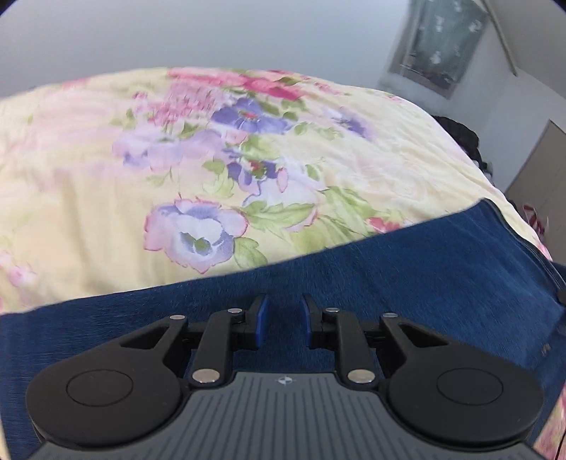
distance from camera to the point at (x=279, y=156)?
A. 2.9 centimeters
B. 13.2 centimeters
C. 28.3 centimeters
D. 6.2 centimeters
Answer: C
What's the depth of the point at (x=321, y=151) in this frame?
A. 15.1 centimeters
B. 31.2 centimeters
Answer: B
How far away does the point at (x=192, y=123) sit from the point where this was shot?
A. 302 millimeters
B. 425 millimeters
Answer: A
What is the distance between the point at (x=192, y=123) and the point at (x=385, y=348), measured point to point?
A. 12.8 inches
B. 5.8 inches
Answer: A
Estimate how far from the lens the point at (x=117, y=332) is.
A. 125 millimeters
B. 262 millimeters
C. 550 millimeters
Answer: A
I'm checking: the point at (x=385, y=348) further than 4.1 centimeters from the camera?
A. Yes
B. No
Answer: A
